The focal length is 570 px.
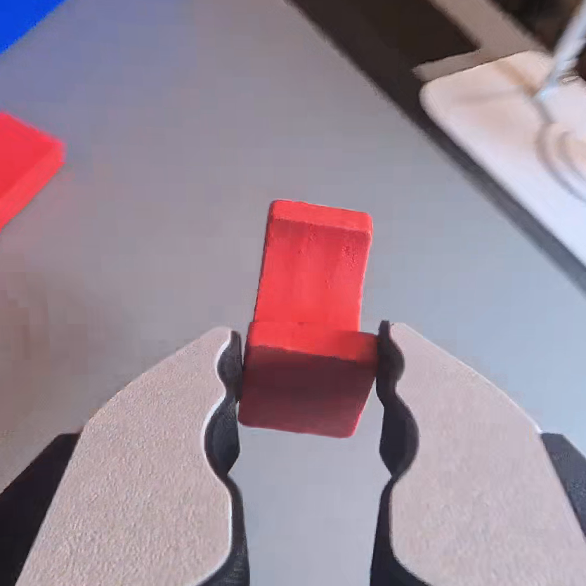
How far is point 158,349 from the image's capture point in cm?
22.7

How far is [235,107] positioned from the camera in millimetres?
332

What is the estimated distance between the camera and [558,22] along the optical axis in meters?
2.337

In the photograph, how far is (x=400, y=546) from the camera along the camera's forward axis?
7.0 cm

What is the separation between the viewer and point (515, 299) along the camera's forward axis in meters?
0.304

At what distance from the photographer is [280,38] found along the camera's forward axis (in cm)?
38.5

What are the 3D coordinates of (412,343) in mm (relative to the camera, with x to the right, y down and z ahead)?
(25, 12, 117)

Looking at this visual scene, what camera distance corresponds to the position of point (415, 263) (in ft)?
0.978

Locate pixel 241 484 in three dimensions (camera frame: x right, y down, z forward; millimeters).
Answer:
(-19, 72, 202)

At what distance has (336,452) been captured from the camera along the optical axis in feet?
0.723

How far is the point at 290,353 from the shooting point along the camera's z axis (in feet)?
0.421
